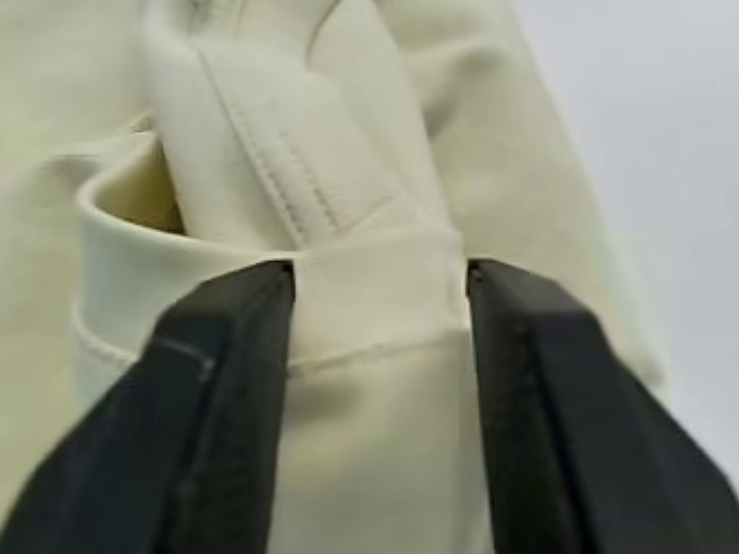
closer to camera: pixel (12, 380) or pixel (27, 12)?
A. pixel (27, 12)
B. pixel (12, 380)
B
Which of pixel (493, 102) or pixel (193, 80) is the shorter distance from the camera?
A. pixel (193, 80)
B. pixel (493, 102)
A
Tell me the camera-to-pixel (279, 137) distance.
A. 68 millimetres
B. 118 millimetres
B
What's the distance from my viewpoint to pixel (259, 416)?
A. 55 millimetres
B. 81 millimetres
B
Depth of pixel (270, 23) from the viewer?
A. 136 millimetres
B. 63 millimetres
A
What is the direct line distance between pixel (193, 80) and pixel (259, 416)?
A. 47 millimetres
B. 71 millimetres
B
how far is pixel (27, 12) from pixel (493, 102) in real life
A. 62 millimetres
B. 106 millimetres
B
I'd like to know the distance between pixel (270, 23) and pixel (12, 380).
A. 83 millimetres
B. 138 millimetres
A
